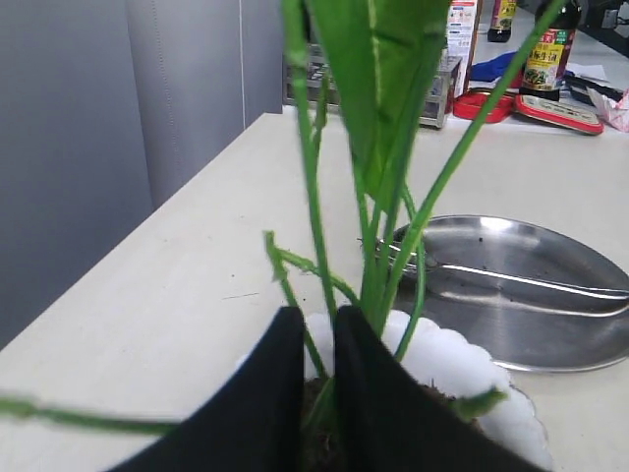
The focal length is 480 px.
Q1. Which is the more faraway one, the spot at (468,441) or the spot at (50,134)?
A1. the spot at (50,134)

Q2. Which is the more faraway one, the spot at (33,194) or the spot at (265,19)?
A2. the spot at (265,19)

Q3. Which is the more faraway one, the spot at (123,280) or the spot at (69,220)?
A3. the spot at (69,220)

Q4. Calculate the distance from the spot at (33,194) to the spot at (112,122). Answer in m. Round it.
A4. roughly 0.21 m

